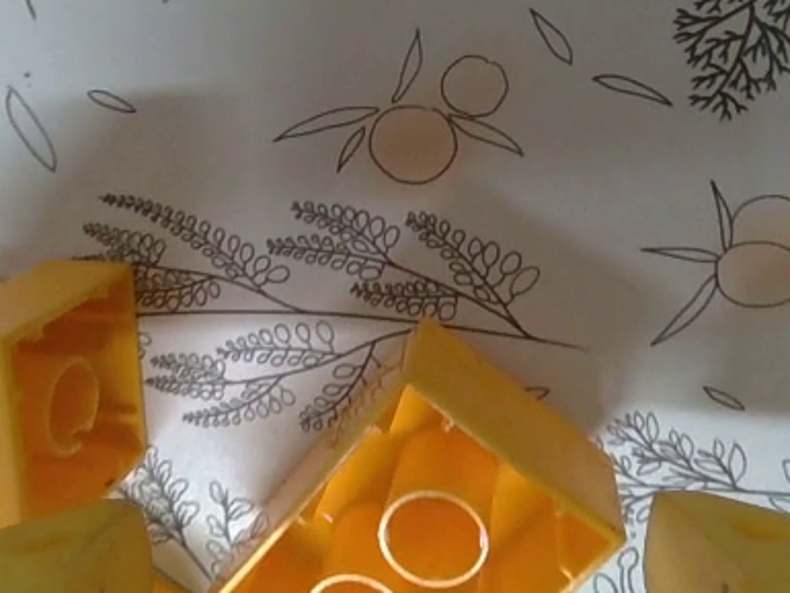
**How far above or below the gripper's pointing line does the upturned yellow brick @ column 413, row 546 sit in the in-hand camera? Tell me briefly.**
0.6 centimetres down in the tool frame.

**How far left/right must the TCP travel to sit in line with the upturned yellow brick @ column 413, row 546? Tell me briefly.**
Approximately 0.2 centimetres right.

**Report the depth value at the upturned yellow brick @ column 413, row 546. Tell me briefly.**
Looks like 9.8 centimetres.

